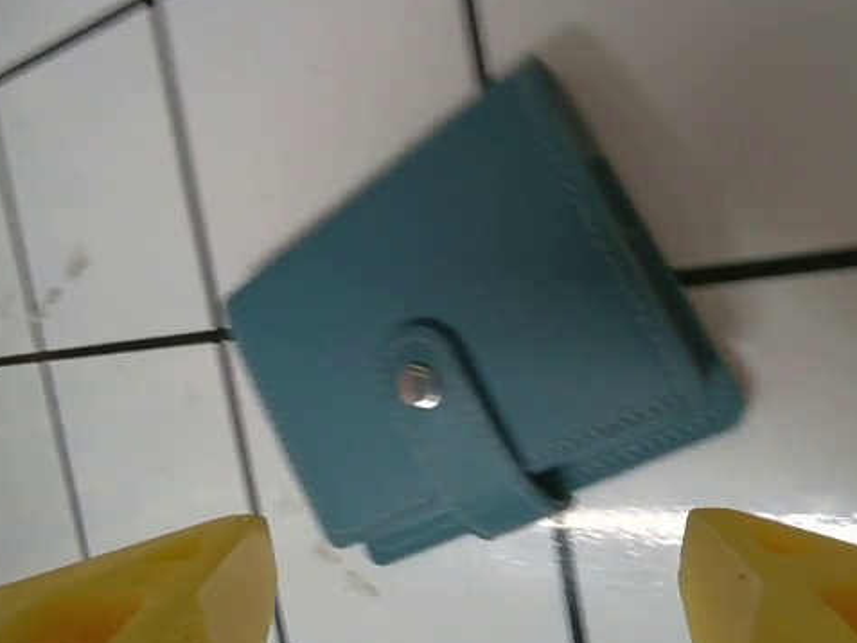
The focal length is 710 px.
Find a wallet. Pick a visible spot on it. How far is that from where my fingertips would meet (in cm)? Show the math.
Where the fingertips would meet: at (476, 549), depth ≈ 9.3 cm
Wallet: at (480, 342), depth ≈ 14.4 cm
Ahead = object depth - fingertip depth = 14.4 - 9.3 = 5.1 cm
Right of the fingertips ≈ 0.2 cm
Down from the fingertips ≈ -2.3 cm
Total distance = √(ahead² + right² + down²) = √(5.1² + 0.2² + (-2.3)²) = 5.6 cm
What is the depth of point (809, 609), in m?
0.06
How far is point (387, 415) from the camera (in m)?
0.16
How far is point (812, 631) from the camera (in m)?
0.06
